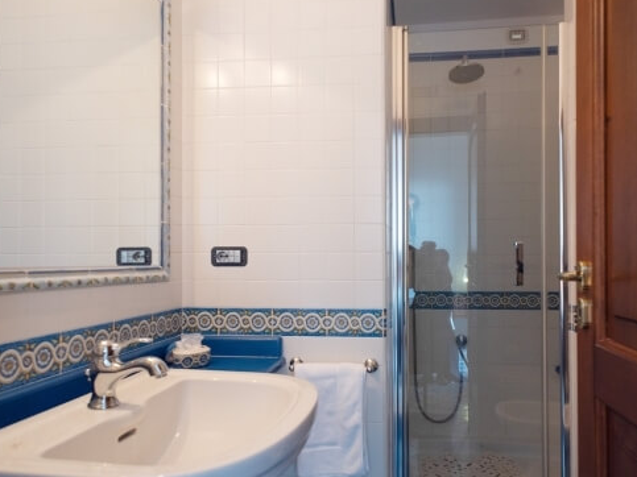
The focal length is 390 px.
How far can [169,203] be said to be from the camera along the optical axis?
1.46 meters

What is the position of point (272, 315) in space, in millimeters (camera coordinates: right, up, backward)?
(-169, -294, -1500)

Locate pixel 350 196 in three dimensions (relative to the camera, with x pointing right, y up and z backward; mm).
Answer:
(122, 152, -1465)

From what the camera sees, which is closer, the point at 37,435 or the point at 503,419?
the point at 37,435

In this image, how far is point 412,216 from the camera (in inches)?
82.5

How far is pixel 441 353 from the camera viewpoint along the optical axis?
212 cm

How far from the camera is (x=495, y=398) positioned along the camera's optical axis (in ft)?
6.72

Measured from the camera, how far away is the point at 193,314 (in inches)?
60.7

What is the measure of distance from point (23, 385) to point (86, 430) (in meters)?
0.23

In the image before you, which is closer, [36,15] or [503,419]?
[36,15]

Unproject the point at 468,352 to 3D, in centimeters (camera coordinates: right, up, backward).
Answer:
(84, -64, -210)

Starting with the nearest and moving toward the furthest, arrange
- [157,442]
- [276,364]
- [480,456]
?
[157,442], [276,364], [480,456]

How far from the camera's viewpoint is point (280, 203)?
1509 mm

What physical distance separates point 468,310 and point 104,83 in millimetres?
1906

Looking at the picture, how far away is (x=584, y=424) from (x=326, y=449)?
864mm

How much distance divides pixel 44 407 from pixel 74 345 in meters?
0.17

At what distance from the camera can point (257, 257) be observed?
152 cm

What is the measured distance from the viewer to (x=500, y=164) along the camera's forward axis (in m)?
2.09

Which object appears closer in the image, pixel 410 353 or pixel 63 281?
pixel 63 281

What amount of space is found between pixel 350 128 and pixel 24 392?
119 cm

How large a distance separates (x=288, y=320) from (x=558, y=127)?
4.67ft

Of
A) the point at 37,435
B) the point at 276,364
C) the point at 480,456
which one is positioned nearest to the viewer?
the point at 37,435

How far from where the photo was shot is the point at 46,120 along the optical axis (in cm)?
107
